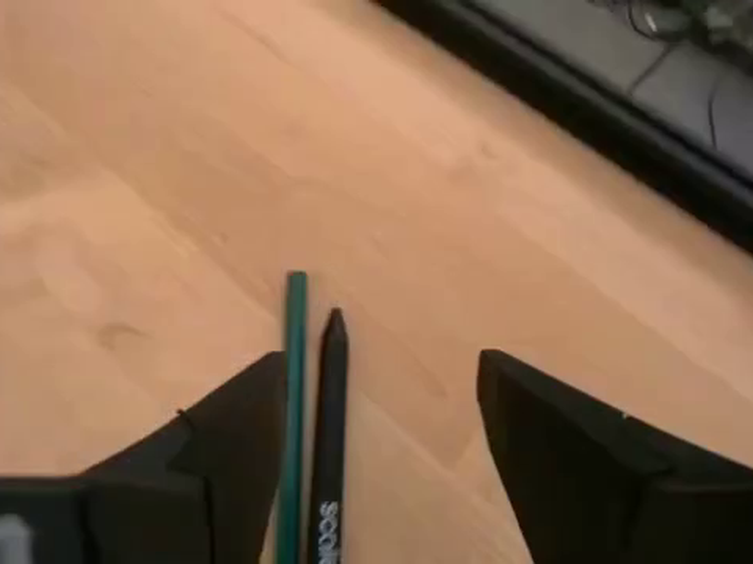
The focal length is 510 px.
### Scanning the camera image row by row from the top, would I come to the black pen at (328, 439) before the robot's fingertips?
No.

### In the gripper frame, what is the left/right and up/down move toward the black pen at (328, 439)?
It's 0.5 inches left and 1.7 inches down.

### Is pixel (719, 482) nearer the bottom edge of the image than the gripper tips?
Yes.

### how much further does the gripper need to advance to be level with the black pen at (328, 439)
1.3 inches.

